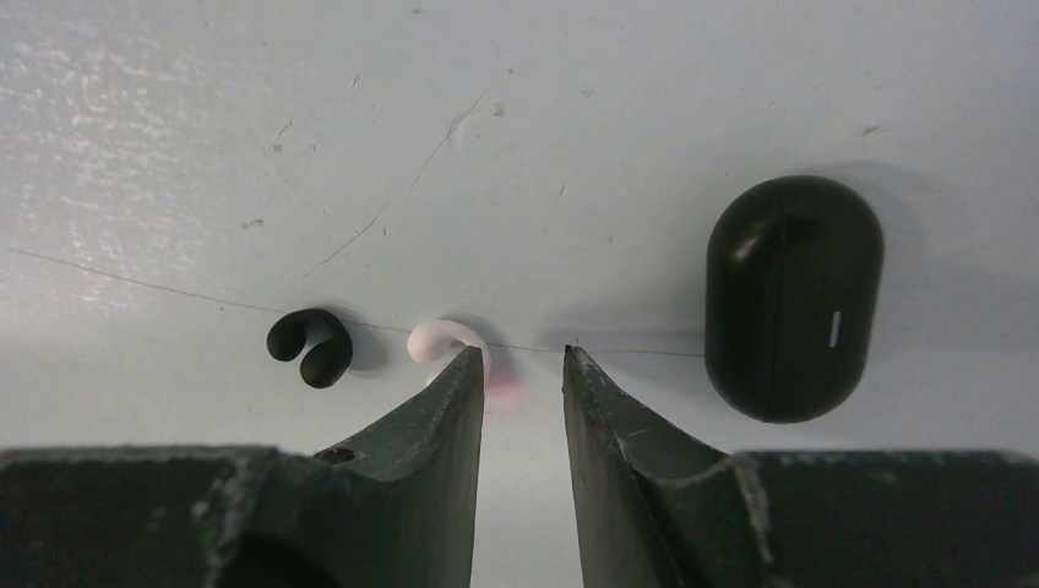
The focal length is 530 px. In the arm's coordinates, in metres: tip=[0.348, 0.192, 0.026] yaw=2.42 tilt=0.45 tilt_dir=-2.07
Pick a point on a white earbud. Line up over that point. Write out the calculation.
White earbud: pixel (434, 333)
Going straight down, the gripper lands at: (527, 331)
Error right in the image ≈ -0.028 m
Error up in the image ≈ -0.001 m
Image right, in the arm's axes = (cos(yaw), sin(yaw)) = (cos(2.42), sin(2.42)) = (-0.751, 0.661)
Image up, in the arm's axes = (-sin(yaw), cos(yaw)) = (-0.661, -0.751)
Move = error right × image right + error up × image up = -0.028 × (-0.751, 0.661) + (-0.001) × (-0.661, -0.751) = (0.022, -0.018) m
New position = tip + move = (0.348, 0.192) + (0.022, -0.018) = (0.370, 0.174) m
Length of the move = √(0.022² + (-0.018)²) = 0.028 m
Lined up before the move (within 0.02 m)? 0.028 ≥ 0.02, so no
